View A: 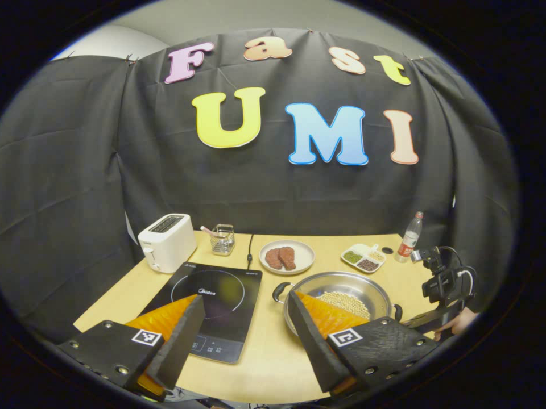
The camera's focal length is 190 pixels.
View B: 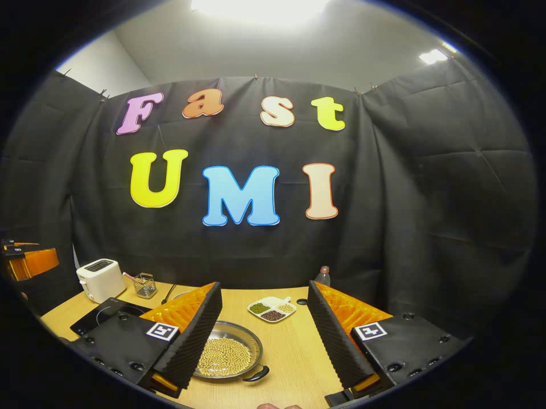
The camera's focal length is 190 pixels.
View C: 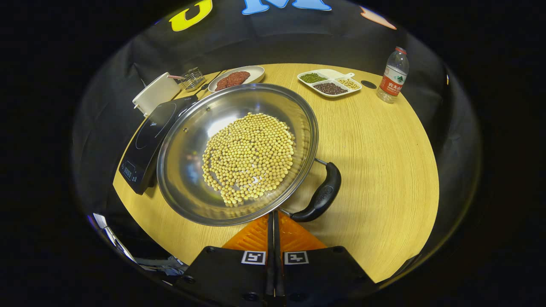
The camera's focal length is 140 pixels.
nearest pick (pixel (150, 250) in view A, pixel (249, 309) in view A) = pixel (249, 309) in view A
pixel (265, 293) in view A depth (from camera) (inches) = 19.7
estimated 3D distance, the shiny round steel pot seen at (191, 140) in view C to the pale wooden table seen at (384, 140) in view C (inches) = 15.1
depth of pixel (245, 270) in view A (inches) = 21.5
